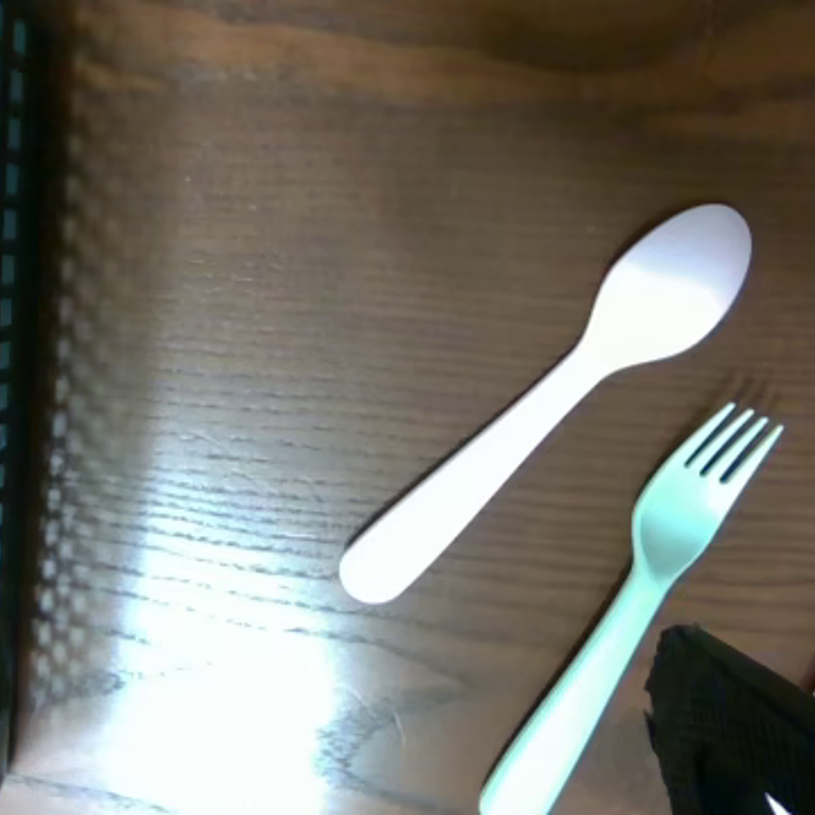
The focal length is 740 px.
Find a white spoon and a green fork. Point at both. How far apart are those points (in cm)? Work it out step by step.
White spoon: pixel (673, 281), depth ≈ 21.2 cm
Green fork: pixel (702, 476), depth ≈ 22.2 cm
Gap in the image plane ≈ 5.9 cm
Depth gap = 22.2 − 21.2 = 1.0 cm
Total distance = √(gap in the image plane² + depth gap²) = √(5.9² + 1.0²) = 6.0 cm
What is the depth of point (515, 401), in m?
0.225
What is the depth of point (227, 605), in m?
0.244
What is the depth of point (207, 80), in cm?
21.4
